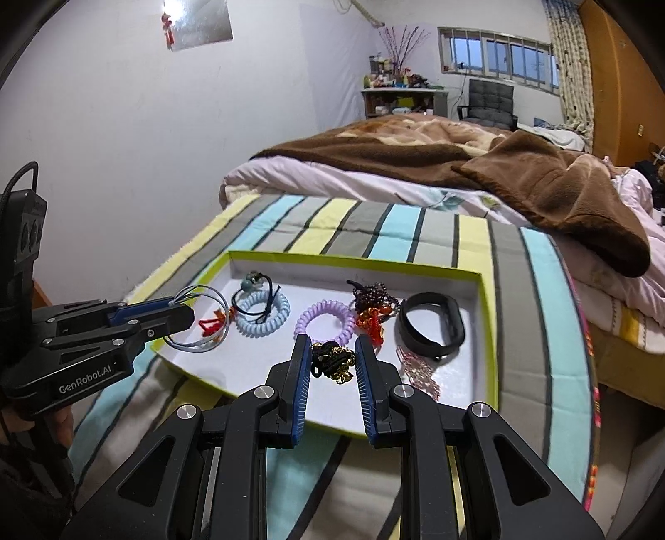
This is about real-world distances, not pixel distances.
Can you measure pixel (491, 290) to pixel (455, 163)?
roughly 49 centimeters

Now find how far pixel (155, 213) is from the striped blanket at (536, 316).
roughly 144 centimeters

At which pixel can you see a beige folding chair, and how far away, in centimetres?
There isn't a beige folding chair in this view.

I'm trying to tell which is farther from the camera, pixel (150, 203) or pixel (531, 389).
pixel (150, 203)

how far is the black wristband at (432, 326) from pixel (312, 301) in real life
roughly 12 centimeters

